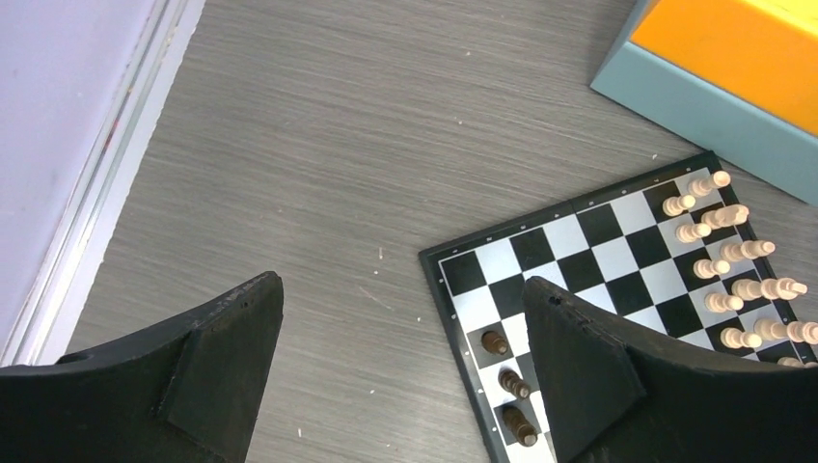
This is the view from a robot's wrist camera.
Q: Measure the sideways offset of the dark pawn near (x=518, y=424) from the jaws.
A: right: 85 mm
Q: Measure the sideways offset of the checkered board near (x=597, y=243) from the jaws.
A: right: 166 mm
